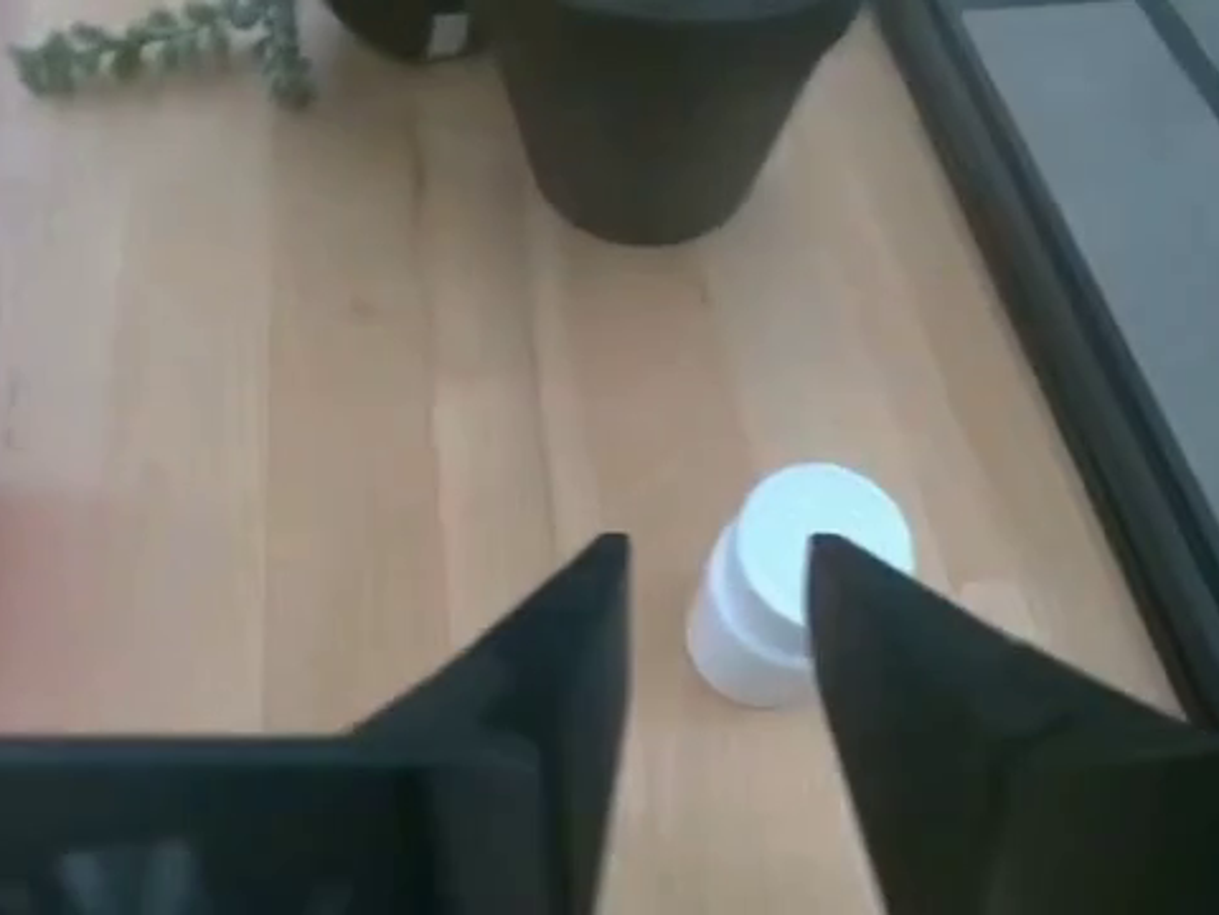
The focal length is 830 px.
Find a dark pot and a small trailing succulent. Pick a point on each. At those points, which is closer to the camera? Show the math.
Dark pot: at (651, 85), depth ~ 20.9 cm
Small trailing succulent: at (184, 39), depth ~ 30.3 cm
Depths: 20.9 < 30.3
Closer to the camera: dark pot
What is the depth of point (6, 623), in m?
0.216
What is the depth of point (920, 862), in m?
0.075
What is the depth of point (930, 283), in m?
0.282
